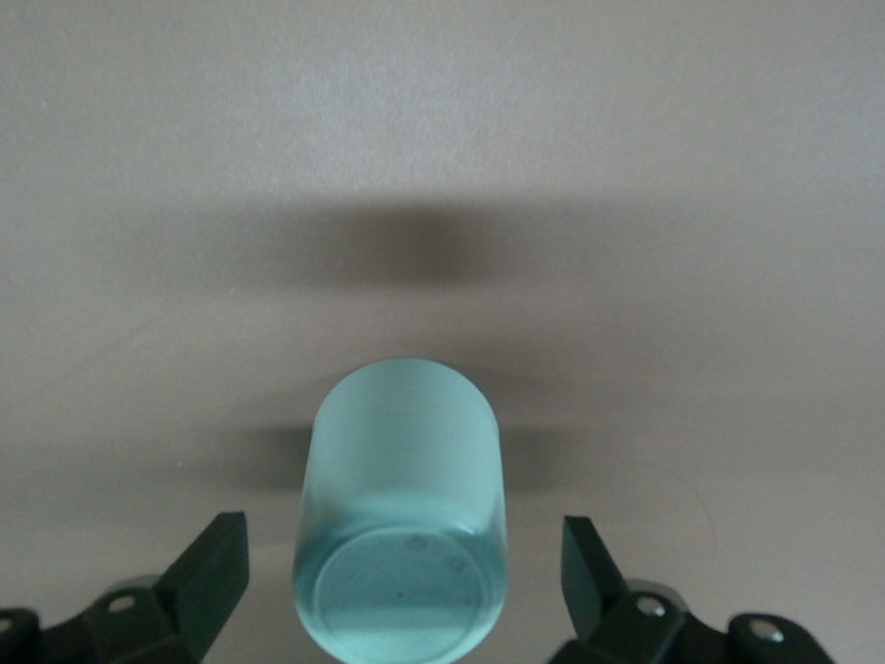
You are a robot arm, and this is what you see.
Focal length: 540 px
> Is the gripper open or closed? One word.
Open
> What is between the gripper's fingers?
A pale blue-green cup
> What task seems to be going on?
The gripper seems to be picking up or releasing a cup.
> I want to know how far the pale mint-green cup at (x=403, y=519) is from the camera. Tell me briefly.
Depth: 13.0 cm.
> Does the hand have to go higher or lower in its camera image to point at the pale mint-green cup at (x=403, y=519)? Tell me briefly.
That's a move up.
